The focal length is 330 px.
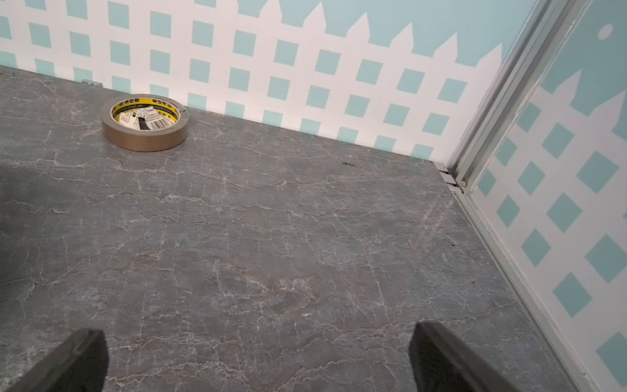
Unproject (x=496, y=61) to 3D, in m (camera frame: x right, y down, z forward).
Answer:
(0.247, -0.175, 0.489)

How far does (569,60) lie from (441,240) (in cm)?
23.4

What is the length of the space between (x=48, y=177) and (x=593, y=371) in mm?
510

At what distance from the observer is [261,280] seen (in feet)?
0.88

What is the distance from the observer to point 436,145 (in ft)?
1.81

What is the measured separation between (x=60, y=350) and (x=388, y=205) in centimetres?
36.1

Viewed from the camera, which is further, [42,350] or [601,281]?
[601,281]

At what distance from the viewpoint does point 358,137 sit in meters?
0.54

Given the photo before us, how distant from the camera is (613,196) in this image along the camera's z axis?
34.2 centimetres

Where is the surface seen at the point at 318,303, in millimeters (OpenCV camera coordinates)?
(2, 77, 271)

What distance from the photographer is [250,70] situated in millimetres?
468

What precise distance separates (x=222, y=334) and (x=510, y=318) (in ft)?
0.83

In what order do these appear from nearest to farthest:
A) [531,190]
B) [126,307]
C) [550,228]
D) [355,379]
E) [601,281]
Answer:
[126,307], [355,379], [601,281], [550,228], [531,190]

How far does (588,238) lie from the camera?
358 mm

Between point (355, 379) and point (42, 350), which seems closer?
point (42, 350)

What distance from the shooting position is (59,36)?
415 mm

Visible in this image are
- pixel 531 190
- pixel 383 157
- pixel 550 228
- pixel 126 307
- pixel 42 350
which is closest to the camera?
pixel 42 350

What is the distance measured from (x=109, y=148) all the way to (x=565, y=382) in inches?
17.71

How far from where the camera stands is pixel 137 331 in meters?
0.21

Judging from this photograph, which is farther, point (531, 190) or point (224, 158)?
point (531, 190)

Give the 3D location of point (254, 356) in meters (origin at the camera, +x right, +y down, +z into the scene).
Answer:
(-0.040, 0.098, 0.223)

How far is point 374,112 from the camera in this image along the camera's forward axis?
0.52m

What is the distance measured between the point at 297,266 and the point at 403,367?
3.97 inches
